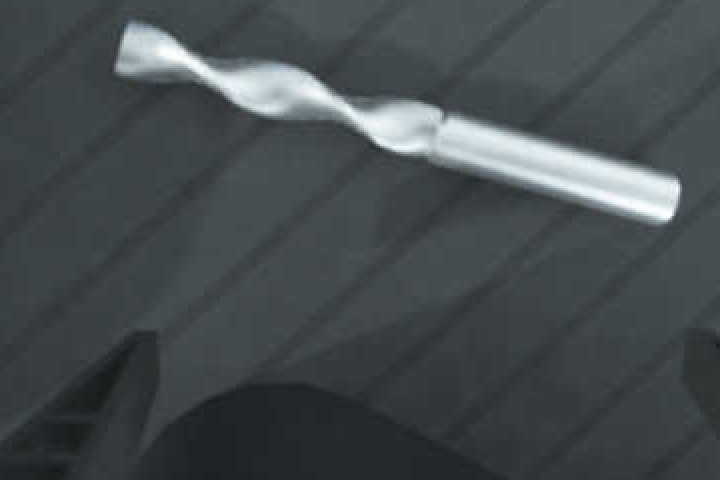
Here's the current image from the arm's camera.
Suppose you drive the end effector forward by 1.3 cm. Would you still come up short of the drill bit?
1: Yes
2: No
1
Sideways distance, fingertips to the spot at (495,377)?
1.5 cm to the right
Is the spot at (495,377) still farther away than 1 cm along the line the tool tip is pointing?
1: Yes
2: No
1
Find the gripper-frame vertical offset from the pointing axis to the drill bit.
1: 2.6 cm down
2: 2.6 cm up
2
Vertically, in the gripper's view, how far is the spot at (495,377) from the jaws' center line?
1.7 cm down
